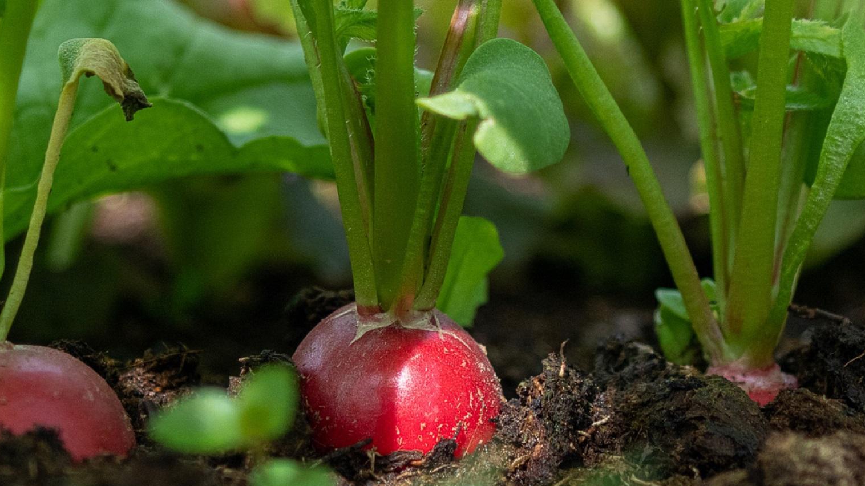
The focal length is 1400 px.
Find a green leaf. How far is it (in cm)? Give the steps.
Location: (161, 156)
Opposite edges: (8, 187), (322, 147)
Span in the image = sqrt((322 - 8)^2 + (187 - 147)^2) = 317 px
Physical span: about 5.5 cm
Distance from the camera = focal length * physical span / span in the image = 1400 * 5.5 / 317 = 24.3 cm
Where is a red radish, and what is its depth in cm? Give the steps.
Location: (396, 383)
Opposite edges: (299, 368), (502, 399)
Span in the image = sqrt((502 - 299)^2 + (399 - 368)^2) = 205 px
Physical span: about 2.8 cm
Distance from the camera = focal length * physical span / span in the image = 1400 * 2.8 / 205 = 19.1 cm
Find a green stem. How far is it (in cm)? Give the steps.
Location: (39, 208)
Opposite edges: (2, 340), (73, 80)
Span in the image = sqrt((73 - 2)^2 + (340 - 80)^2) = 270 px
Physical span: about 3.6 cm
Distance from the camera = focal length * physical span / span in the image = 1400 * 3.6 / 270 = 18.7 cm
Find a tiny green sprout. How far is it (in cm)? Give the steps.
Location: (231, 415)
Opposite edges: (154, 440), (298, 394)
Span in the image = sqrt((298 - 154)^2 + (440 - 394)^2) = 151 px
Physical span: about 1.6 cm
Distance from the camera = focal length * physical span / span in the image = 1400 * 1.6 / 151 = 14.8 cm
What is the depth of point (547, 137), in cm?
16.9
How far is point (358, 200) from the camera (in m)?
0.197
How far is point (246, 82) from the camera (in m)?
0.298
